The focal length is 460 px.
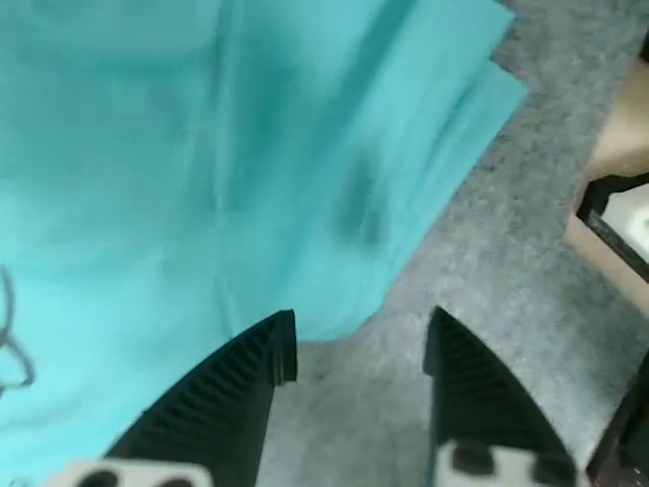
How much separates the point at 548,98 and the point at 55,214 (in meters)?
0.150

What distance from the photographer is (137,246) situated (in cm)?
15.4

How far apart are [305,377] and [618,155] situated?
0.132 meters

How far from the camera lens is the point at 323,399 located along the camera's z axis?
0.624 ft

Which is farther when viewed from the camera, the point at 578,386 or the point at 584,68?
the point at 578,386

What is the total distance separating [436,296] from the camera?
0.164 metres

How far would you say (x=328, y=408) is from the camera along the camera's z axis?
0.630 ft

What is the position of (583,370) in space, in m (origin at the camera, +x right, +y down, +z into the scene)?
(0.108, 0.053, 0.185)

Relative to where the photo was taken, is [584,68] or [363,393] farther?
[363,393]

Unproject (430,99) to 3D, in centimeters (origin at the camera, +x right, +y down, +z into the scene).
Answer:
(3.2, -3.8, 12.8)

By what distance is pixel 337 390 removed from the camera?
188 mm

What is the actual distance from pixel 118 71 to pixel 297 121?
1.94 inches

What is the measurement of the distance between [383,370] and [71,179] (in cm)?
13.0

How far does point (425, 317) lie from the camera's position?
0.556 feet

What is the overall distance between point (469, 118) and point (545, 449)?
0.284 ft

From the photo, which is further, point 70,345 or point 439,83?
point 70,345

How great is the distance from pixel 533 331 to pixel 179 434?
0.139 meters

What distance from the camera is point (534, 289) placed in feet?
0.534

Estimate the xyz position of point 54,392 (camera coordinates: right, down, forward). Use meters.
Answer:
(-0.109, 0.064, 0.194)

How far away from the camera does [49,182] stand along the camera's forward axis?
0.460ft

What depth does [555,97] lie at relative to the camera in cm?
12.6
